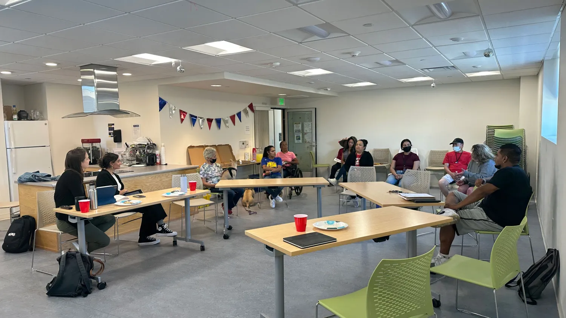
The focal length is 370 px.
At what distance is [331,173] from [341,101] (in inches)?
102

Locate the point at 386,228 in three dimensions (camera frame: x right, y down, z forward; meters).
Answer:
(0.73, 0.50, 2.66)

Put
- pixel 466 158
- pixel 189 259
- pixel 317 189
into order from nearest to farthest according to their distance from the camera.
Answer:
pixel 189 259
pixel 317 189
pixel 466 158

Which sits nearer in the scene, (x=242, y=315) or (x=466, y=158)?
(x=242, y=315)

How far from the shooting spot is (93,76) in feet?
18.5

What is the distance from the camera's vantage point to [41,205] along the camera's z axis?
432 cm

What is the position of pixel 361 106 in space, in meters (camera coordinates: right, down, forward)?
(2.19, -1.45, 10.39)

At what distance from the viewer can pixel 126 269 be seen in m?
4.07

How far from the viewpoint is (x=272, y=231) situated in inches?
104

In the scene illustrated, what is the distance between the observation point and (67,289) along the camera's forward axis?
11.1 ft

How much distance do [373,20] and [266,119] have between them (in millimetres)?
7050

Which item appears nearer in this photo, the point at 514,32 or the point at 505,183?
the point at 505,183

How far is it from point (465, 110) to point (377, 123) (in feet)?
7.19

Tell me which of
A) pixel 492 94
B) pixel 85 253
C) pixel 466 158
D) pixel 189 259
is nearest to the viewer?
pixel 85 253

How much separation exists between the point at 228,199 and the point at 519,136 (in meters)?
5.83

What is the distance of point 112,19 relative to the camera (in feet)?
11.1

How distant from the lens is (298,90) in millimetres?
8797

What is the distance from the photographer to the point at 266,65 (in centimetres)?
592

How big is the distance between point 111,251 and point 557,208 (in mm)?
4875

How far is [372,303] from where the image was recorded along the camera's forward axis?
1.86 metres

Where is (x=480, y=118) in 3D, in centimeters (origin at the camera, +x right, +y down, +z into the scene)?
(470, -98, 891)

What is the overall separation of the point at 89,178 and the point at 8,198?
2.95 m

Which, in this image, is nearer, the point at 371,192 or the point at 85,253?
the point at 85,253
